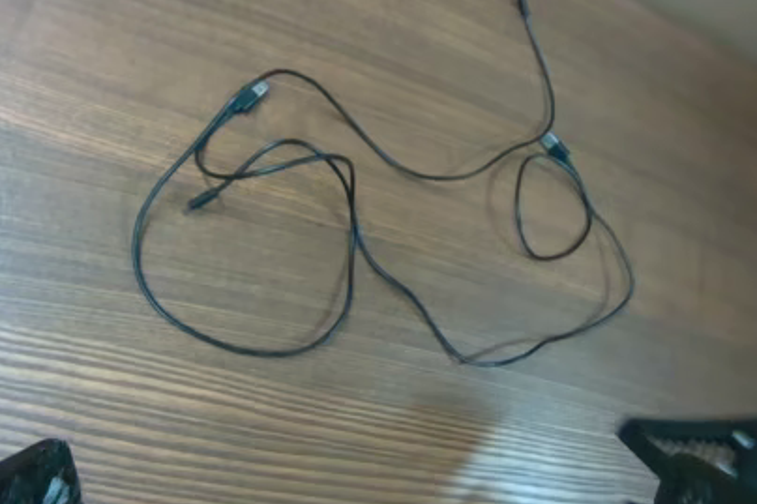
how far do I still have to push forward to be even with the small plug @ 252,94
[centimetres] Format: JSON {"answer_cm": 39.2}
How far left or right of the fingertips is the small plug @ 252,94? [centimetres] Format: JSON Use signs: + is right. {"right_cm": -9.3}
